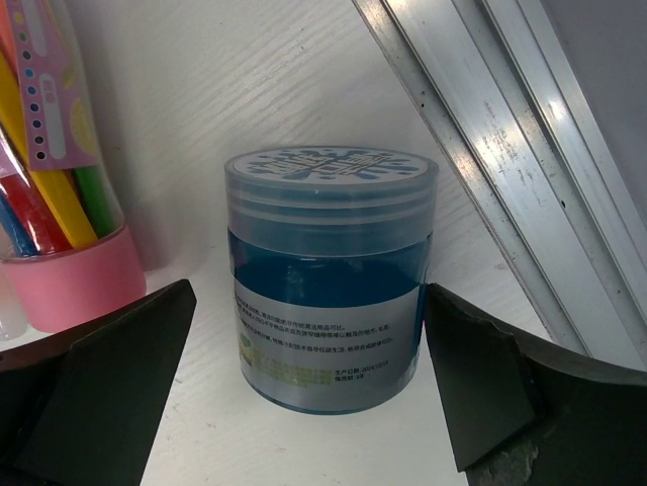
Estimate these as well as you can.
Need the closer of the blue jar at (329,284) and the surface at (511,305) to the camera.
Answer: The blue jar at (329,284) is closer to the camera.
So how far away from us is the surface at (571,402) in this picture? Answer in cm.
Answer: That's 6.1cm.
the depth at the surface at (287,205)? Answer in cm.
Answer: It's 9.9cm away.
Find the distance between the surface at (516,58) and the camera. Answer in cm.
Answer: The depth is 14.4cm.
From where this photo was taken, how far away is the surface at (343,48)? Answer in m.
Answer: Around 0.139m.
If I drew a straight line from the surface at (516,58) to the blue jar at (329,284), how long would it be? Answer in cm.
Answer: approx 11.3cm
